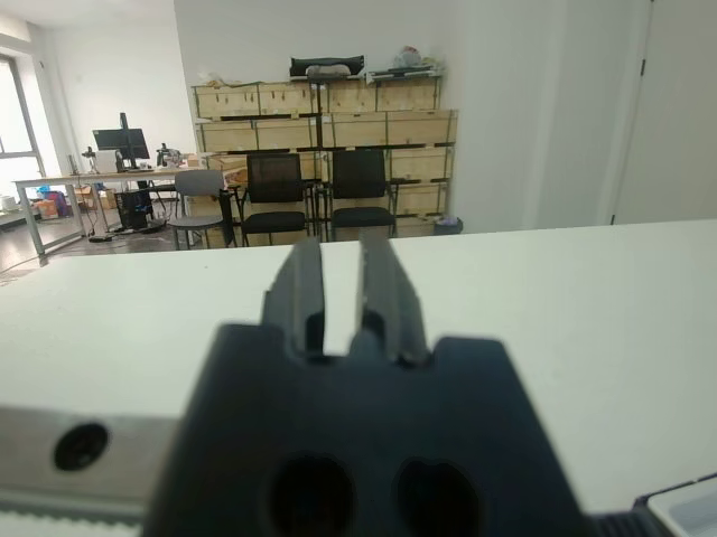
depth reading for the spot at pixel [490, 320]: 36 centimetres.
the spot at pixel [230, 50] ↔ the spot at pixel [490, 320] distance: 320 centimetres.
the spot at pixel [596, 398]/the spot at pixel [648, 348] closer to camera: The spot at pixel [596, 398].
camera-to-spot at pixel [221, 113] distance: 261 centimetres.
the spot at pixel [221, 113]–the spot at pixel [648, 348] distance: 292 centimetres.
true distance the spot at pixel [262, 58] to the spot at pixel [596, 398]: 322 centimetres.
